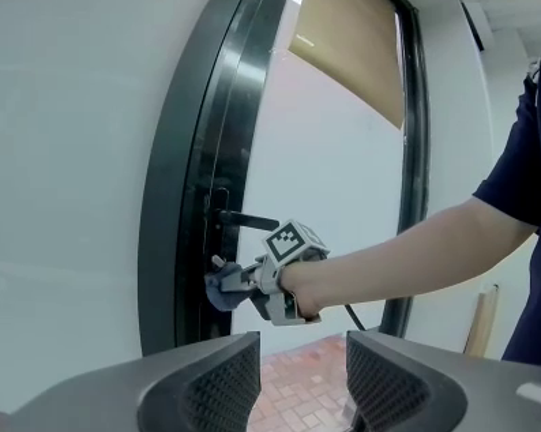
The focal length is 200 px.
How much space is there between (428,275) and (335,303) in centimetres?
13.1

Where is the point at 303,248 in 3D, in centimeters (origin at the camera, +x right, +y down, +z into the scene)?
(4.8, 4.8, 29.8)

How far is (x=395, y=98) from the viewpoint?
0.738m

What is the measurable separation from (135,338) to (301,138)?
0.597 metres

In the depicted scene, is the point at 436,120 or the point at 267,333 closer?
the point at 267,333

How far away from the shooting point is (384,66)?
2.306ft

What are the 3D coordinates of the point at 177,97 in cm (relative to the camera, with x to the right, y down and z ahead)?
(-16.2, -20.4, 32.6)

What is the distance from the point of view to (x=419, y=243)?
8.28 inches

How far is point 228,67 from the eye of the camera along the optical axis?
37.7cm

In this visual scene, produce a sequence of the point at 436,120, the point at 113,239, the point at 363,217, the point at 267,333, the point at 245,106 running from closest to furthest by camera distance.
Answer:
the point at 113,239 < the point at 245,106 < the point at 267,333 < the point at 363,217 < the point at 436,120

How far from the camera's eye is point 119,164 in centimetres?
33.0

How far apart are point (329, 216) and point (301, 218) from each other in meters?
0.100

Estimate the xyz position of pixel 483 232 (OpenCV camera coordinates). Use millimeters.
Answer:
(246, 12, 166)

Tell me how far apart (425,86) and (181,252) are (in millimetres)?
1306

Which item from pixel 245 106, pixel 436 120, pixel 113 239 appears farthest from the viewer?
pixel 436 120

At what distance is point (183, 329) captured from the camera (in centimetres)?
35.4

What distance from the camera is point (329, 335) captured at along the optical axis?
0.599m

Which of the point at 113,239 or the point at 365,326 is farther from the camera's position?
the point at 365,326

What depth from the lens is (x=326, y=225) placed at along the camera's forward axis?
578 millimetres

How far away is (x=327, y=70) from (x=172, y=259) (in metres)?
0.654

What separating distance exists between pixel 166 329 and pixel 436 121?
4.233 ft

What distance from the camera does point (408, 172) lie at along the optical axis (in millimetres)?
811

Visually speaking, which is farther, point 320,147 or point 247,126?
point 320,147
